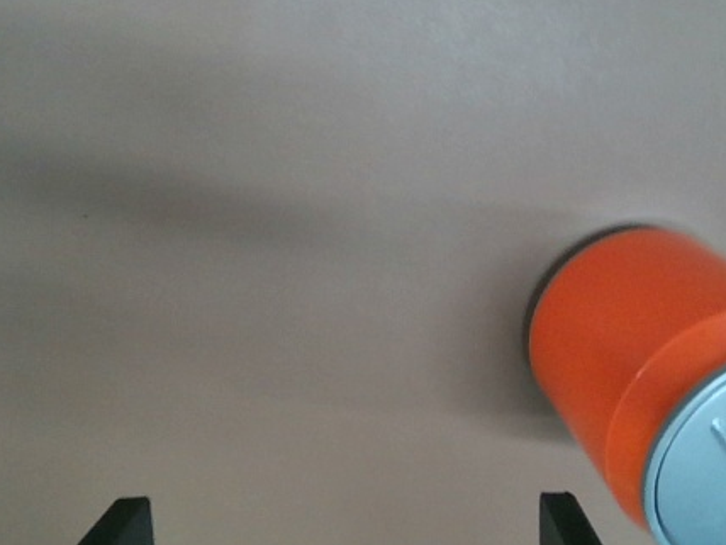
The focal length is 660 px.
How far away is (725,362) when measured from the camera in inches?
13.80

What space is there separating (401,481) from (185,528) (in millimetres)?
201

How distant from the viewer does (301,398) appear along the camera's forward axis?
565mm

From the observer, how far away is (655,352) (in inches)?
15.15

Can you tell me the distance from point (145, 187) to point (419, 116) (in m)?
0.212

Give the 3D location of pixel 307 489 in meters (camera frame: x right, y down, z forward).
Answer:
(-0.049, 0.197, 0.599)

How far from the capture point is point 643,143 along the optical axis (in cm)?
50.4

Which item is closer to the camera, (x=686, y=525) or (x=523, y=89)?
(x=686, y=525)

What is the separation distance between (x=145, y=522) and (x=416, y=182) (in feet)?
1.274

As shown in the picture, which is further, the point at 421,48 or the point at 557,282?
the point at 557,282

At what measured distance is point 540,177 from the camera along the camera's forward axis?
1.673 feet

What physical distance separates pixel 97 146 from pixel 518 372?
38.4cm

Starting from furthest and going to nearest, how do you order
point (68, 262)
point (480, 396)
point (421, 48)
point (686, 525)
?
point (480, 396)
point (68, 262)
point (421, 48)
point (686, 525)

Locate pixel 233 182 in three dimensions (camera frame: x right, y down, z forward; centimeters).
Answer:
(-9.7, -6.8, 49.8)

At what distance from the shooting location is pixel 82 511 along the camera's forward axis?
23.31 inches

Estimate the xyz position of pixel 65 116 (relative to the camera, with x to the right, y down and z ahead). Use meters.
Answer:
(-0.212, -0.112, 0.474)

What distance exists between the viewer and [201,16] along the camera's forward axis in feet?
1.495

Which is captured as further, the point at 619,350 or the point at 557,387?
the point at 557,387

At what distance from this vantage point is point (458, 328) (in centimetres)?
55.2

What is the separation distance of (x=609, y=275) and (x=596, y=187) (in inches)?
3.30

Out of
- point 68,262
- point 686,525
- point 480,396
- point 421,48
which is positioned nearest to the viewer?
point 686,525

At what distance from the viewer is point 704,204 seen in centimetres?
52.5

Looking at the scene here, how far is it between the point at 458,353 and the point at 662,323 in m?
0.197
